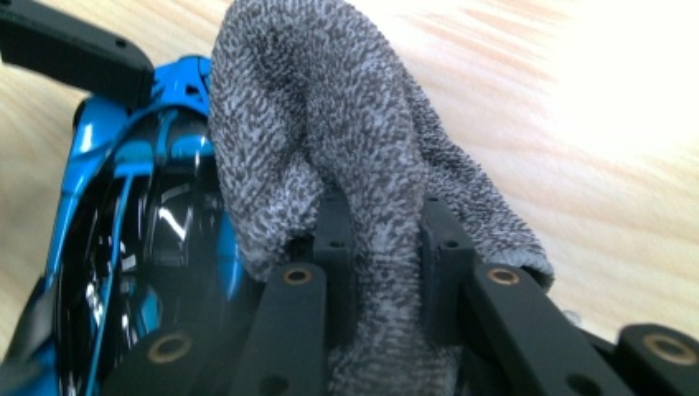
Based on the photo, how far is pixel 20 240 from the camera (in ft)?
0.435

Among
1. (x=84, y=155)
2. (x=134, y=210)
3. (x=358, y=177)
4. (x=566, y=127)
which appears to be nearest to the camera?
(x=358, y=177)

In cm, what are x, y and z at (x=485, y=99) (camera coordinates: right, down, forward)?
(5.6, -4.0, 14.7)

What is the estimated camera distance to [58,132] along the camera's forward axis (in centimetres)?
15.1

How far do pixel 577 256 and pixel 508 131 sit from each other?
5.2 cm

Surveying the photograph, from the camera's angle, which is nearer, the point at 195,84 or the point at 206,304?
the point at 206,304

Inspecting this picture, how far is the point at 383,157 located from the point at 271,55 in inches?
1.53

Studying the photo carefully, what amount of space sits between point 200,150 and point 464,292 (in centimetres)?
9.1

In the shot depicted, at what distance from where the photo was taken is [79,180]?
114 millimetres

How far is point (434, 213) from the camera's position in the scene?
78 millimetres

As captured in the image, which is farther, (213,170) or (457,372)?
(213,170)

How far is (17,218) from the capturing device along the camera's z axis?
13.6cm

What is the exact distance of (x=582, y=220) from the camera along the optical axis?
12.5 centimetres

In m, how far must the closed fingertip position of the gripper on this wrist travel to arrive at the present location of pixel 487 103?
0.074

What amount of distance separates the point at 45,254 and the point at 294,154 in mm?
111

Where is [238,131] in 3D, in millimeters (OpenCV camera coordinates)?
(-26, -15, 83)

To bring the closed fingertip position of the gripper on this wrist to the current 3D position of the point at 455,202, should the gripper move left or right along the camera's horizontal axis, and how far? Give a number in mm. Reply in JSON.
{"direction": "right", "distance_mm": 21}

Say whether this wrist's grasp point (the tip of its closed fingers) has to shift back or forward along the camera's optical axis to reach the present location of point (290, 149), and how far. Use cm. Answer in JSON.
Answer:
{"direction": "back", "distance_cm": 2.6}

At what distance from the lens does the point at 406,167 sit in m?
0.072

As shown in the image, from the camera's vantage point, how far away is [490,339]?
5.8cm

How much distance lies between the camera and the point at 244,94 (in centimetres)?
8.4

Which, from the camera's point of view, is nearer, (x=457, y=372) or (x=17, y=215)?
(x=457, y=372)

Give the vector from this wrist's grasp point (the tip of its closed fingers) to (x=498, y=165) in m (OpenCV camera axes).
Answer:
(0.047, -0.018, 0.022)

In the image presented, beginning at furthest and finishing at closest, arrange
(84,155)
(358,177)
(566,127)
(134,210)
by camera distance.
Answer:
1. (566,127)
2. (84,155)
3. (134,210)
4. (358,177)

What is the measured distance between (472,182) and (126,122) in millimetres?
117

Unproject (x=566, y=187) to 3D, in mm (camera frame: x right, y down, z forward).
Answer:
(79, -4, 130)
